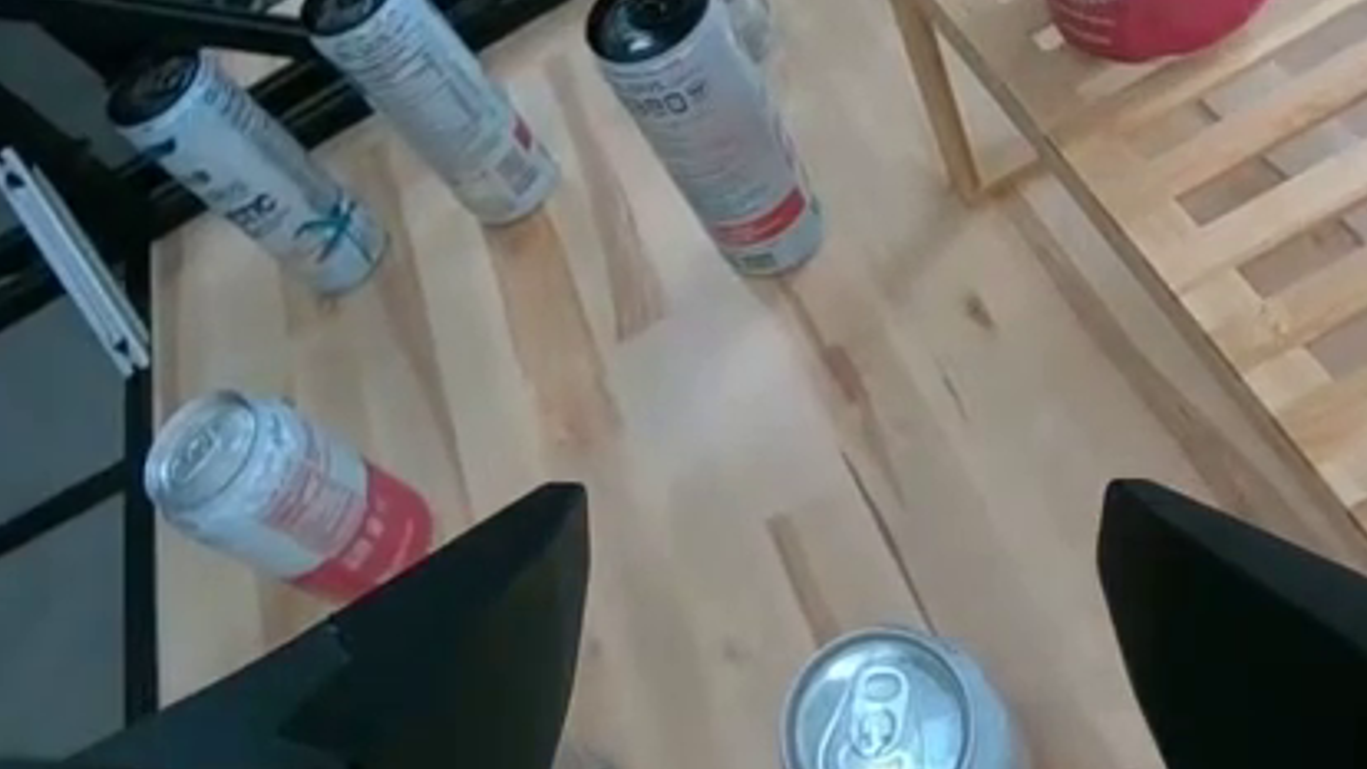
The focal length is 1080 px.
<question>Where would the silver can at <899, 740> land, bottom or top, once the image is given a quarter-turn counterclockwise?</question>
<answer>top</answer>
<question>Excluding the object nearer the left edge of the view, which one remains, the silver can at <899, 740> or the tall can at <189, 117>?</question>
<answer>the silver can</answer>
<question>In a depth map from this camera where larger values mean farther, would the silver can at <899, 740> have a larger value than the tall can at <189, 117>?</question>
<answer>no</answer>
